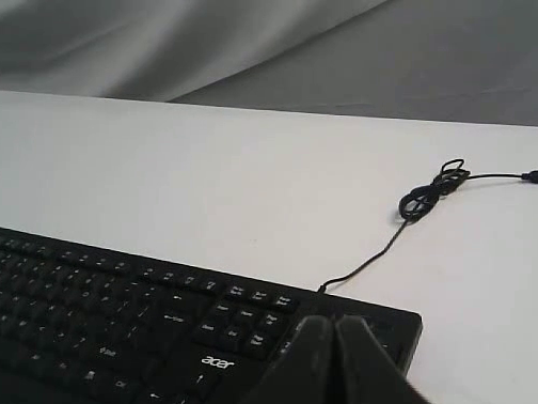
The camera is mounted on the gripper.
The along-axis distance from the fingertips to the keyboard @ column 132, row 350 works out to 20.1 centimetres.
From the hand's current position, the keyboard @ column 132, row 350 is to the left.
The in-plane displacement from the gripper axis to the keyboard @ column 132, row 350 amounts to 12.7 centimetres to the left and 11.9 centimetres down.
